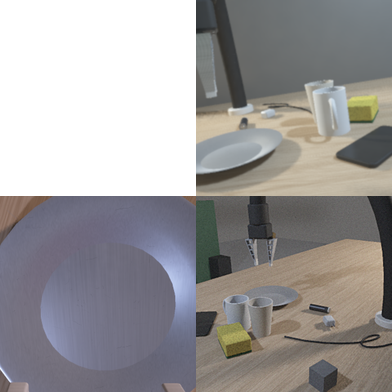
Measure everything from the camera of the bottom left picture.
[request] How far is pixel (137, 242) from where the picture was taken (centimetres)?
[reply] Its depth is about 20.7 centimetres.
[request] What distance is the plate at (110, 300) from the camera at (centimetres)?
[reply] Looks like 21.9 centimetres.
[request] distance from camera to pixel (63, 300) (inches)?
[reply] Estimated at 8.4 inches.
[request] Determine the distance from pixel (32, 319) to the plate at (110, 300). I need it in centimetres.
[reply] I'd say 6.8 centimetres.
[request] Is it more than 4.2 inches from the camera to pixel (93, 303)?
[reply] Yes
